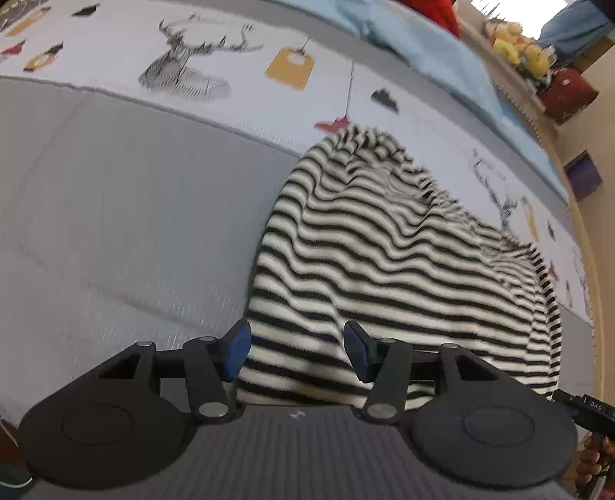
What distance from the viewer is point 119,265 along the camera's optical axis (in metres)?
0.209

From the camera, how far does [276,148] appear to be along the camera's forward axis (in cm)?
30.8

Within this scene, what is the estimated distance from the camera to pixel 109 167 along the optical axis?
23.1 cm

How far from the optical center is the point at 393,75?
50.1 cm

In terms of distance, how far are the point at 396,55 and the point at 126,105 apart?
62.0cm

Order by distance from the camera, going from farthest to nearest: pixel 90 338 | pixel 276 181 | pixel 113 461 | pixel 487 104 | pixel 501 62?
pixel 501 62 > pixel 487 104 > pixel 276 181 > pixel 90 338 > pixel 113 461

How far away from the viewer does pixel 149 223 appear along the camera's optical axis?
0.230 meters

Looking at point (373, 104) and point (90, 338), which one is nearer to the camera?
point (90, 338)

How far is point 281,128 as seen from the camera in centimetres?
32.3

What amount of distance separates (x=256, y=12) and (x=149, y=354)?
2.135 feet

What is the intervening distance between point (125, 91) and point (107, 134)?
78mm

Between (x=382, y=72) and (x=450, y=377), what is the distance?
1.995 ft

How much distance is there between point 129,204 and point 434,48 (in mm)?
761

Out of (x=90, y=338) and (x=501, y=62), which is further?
(x=501, y=62)

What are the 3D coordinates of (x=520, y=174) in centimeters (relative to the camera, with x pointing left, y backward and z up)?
(-61.7, -59.9, 23.2)

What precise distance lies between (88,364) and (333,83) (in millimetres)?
491

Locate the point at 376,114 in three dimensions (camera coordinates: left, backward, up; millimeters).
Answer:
(-123, -410, 231)

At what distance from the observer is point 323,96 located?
0.377 metres

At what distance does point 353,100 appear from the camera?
0.402 metres

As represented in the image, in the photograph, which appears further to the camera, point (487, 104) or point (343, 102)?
point (487, 104)

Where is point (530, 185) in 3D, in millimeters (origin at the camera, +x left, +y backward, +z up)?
(-675, -614, 209)

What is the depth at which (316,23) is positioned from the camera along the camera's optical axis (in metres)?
0.490

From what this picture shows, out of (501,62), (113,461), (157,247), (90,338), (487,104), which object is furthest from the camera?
(501,62)
